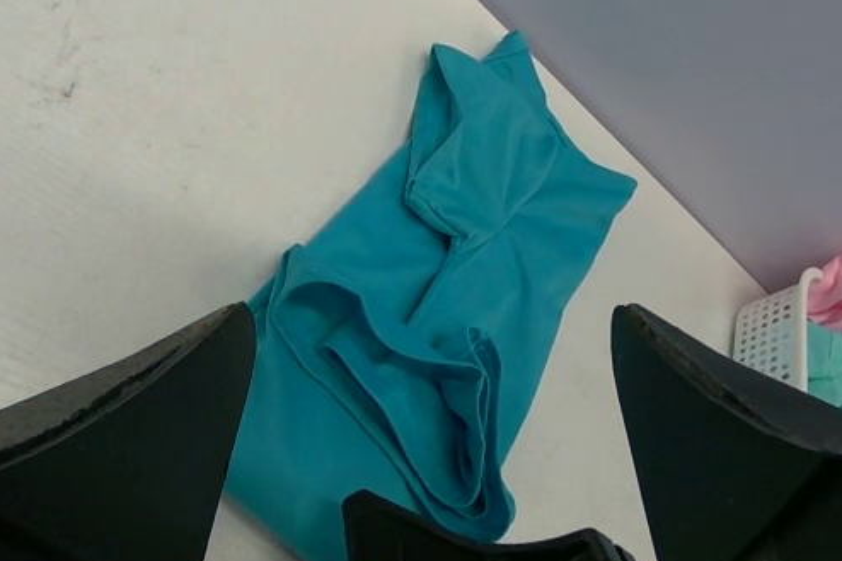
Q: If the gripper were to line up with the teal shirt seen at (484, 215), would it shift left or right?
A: Right
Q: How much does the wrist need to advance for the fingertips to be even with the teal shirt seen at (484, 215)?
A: 217 mm
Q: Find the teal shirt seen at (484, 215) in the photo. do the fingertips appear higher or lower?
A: Lower
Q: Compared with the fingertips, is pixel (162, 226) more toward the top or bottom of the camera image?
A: Top
